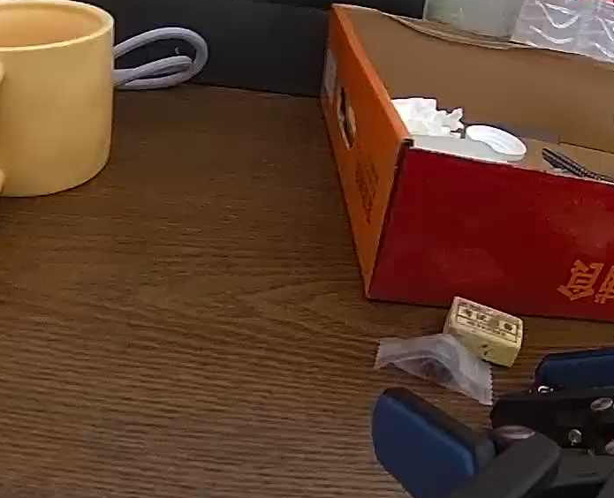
From where the picture was taken, the yellow block at x=484, y=330 is about 25.6 cm away.
The distance from the camera to the yellow mug at x=27, y=101 is 26.9 cm.
In camera coordinates, the surface at x=417, y=76 has a depth of 45.6 cm.
